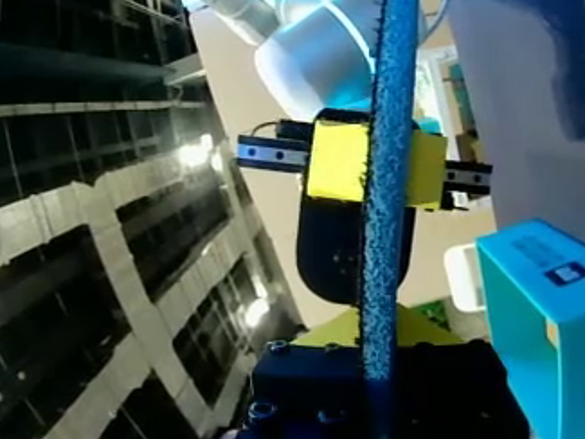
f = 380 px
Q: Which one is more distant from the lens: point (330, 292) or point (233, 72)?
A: Point (233, 72).
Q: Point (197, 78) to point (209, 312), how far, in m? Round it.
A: 4.2 metres.
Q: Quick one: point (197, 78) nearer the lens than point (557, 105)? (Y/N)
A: N.
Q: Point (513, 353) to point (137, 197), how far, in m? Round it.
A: 5.9 metres.
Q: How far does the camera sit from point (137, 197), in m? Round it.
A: 5.8 metres.
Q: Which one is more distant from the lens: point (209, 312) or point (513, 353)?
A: Point (209, 312).
